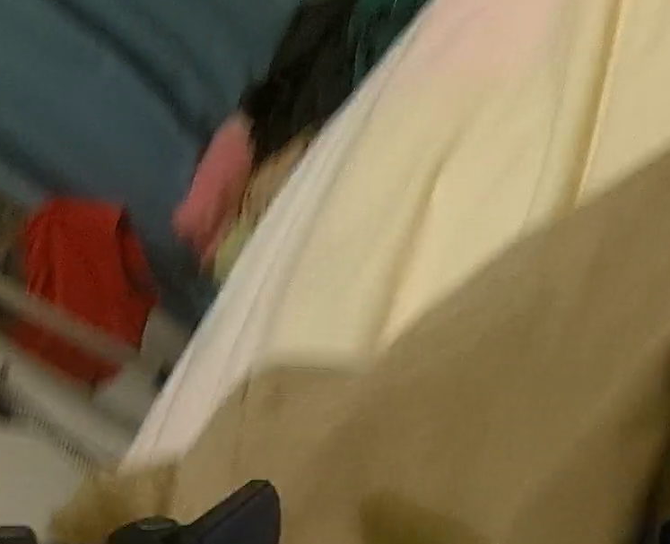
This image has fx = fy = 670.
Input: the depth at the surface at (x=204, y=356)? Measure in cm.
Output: 41cm.
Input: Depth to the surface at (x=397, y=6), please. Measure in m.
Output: 0.96m.
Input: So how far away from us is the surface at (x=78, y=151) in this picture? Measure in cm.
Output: 132cm.
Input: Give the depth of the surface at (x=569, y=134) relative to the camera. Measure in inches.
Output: 8in.
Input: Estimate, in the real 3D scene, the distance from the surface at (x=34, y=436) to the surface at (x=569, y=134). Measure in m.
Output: 1.70m.
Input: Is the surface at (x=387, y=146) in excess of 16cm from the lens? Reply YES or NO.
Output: YES.
